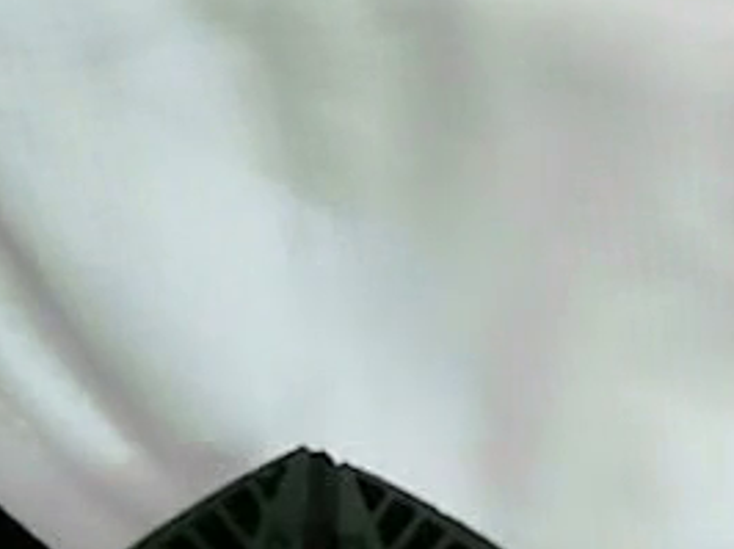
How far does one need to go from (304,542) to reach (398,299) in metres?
0.036

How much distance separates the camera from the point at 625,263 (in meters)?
0.147

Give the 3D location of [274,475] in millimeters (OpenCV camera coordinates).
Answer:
(-9, 21, 128)

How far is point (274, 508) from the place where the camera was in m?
0.121

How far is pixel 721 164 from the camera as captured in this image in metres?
0.143

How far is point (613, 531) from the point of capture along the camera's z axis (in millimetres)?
154

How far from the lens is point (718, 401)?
0.151 metres

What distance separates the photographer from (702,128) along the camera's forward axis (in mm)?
142

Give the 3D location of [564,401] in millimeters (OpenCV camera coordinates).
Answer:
(24, 15, 151)

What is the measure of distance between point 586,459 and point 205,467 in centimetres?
4.6

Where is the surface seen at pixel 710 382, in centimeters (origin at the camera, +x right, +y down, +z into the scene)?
(4.1, 1.3, 15.0)

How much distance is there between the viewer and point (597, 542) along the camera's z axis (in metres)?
0.154

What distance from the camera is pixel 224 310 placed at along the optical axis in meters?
0.144

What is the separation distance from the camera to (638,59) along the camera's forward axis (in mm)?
141
